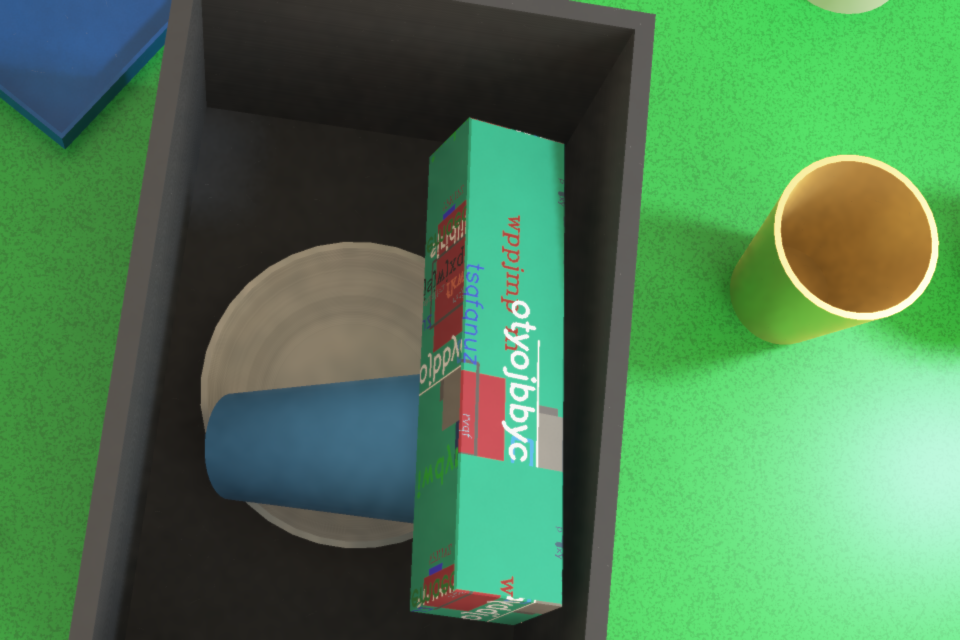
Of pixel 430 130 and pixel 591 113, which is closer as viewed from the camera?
pixel 591 113

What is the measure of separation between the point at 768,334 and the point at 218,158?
0.965ft

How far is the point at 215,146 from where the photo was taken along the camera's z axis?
2.641 ft

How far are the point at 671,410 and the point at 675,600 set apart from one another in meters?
0.096

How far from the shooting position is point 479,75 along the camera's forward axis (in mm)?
735

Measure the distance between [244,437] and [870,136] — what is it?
390mm

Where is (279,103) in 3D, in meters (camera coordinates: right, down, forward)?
(-0.100, -0.108, 0.794)

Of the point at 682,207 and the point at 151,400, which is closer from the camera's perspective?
the point at 151,400

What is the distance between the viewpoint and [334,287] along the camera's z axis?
78.2 centimetres

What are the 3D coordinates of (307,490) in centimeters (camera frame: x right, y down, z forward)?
(-7.5, 7.4, 68.5)

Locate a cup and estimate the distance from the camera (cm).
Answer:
(319, 447), 67.7 cm

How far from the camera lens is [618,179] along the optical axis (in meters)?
0.663

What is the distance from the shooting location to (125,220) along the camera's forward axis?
0.792 m

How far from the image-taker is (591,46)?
69.2 centimetres

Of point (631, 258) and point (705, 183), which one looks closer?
point (631, 258)

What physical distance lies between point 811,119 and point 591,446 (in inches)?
11.88

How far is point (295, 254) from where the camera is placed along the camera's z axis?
763 millimetres

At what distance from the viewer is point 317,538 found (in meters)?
0.734
